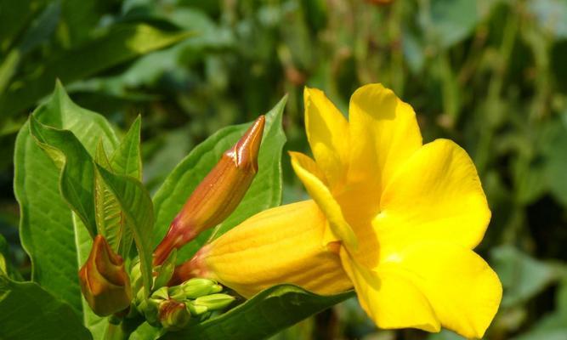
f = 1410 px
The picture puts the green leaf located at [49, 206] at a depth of 0.485 metres.
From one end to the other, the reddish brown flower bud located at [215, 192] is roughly 0.056 metres.
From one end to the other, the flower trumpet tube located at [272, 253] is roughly 0.049 metres.
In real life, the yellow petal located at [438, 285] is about 0.044 metres long.
